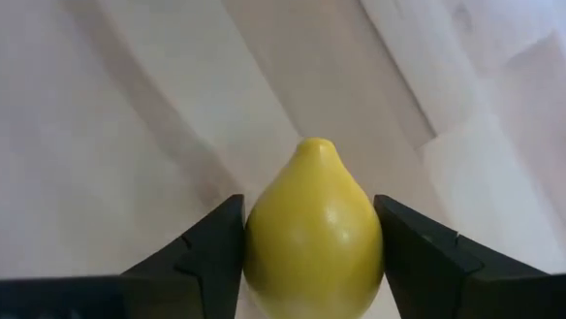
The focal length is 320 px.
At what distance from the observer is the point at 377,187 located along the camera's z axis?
15.2 centimetres

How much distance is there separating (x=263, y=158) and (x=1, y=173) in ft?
0.379

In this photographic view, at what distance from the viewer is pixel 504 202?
0.158 metres

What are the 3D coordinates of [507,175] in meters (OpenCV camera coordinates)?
(0.114, 0.008, 0.156)

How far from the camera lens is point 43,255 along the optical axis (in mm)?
144

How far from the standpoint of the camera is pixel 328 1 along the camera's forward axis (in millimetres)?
142

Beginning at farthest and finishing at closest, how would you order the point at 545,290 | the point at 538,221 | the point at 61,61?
the point at 538,221 → the point at 61,61 → the point at 545,290

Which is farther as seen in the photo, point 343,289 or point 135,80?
point 135,80

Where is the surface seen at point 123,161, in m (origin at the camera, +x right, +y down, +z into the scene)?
(-0.072, 0.001, 0.143)

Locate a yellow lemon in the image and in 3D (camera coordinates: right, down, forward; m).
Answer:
(313, 243), at (0.008, 0.022, 0.083)

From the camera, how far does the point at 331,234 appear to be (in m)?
0.084

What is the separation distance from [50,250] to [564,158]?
10.00 inches

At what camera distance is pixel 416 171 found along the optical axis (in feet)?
0.501

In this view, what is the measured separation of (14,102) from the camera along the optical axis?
0.137m

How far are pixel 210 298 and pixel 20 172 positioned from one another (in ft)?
0.415

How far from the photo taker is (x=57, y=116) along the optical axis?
0.456ft

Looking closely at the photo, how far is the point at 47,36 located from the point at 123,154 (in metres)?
0.059

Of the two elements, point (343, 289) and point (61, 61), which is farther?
point (61, 61)
